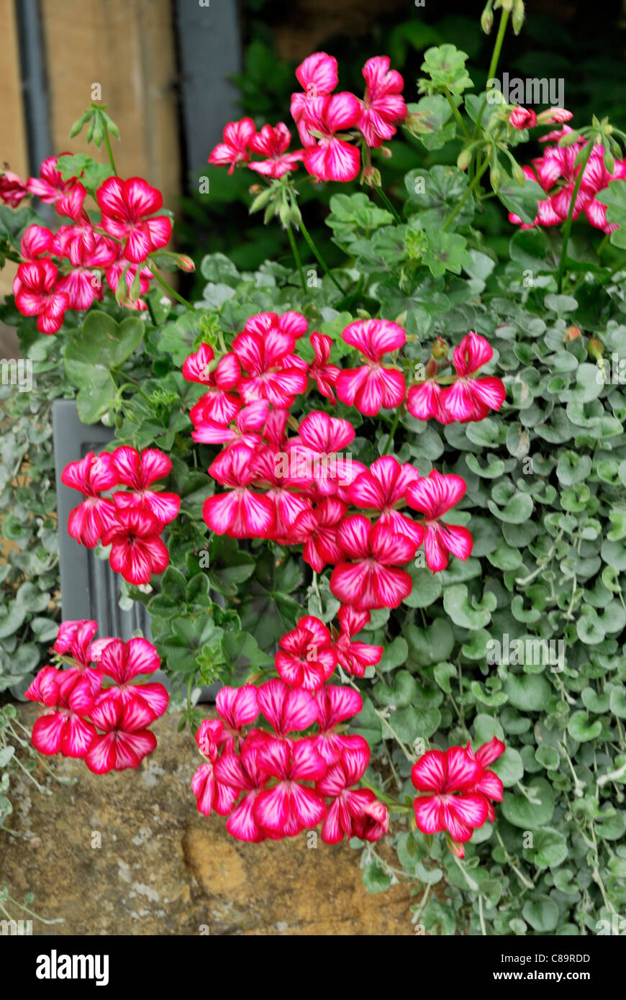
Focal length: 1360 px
farther from camera: the grey planter or the pink geranium flower at pixel [448, 794]? the grey planter
farther from camera: point [18, 489] or point [327, 365]? point [18, 489]
camera to the green stem at pixel [571, 216] distance pls ~33.6 in
is point [547, 752] closer than 16 in to the camera no
